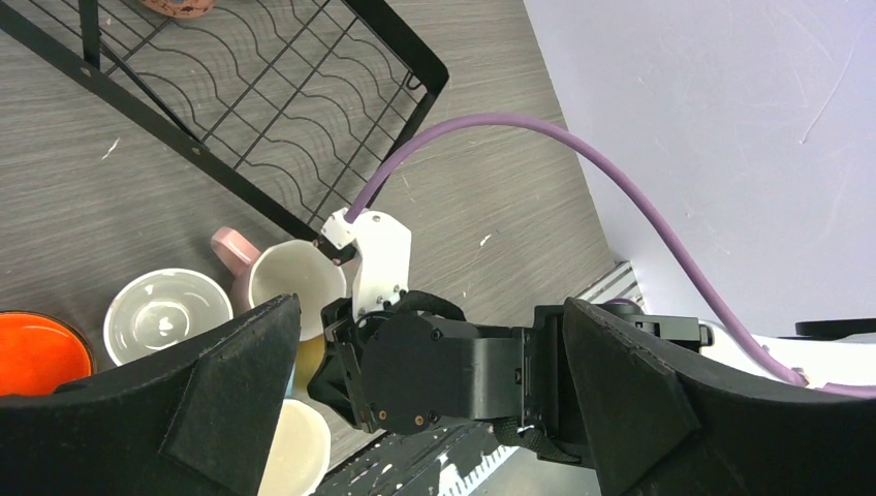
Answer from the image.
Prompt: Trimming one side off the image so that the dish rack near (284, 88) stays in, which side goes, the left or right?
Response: Right

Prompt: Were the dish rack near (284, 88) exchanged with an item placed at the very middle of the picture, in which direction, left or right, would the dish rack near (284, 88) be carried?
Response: Right

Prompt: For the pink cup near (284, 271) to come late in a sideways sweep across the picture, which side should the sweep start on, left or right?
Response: Right

